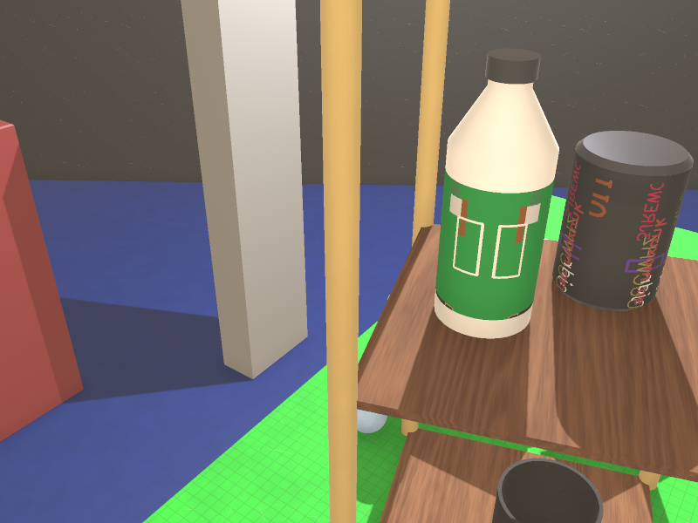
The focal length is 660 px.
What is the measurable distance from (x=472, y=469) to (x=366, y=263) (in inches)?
83.61

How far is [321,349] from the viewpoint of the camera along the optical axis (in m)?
2.280

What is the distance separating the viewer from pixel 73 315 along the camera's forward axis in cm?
245.0

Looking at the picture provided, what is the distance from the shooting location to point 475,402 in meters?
0.389

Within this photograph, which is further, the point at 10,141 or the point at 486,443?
the point at 10,141

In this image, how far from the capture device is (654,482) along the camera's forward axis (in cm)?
64.3

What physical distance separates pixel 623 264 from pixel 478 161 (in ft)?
0.456

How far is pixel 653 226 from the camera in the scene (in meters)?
0.432

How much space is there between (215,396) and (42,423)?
50.7cm

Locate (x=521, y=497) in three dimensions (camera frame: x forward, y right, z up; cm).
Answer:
(56.8, 14.7, -20.2)

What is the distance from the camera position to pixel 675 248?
1.063 metres

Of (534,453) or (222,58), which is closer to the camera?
(534,453)

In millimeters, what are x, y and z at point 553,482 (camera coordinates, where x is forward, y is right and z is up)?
(555, 171, -185)

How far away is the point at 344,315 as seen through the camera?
351mm

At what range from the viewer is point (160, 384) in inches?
83.45

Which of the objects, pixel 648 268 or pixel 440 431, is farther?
pixel 440 431

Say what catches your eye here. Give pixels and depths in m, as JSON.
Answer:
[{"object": "bottle", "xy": [496, 203], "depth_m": 0.393}, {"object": "can", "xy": [619, 218], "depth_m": 0.431}]

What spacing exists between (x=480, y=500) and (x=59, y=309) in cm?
162.4
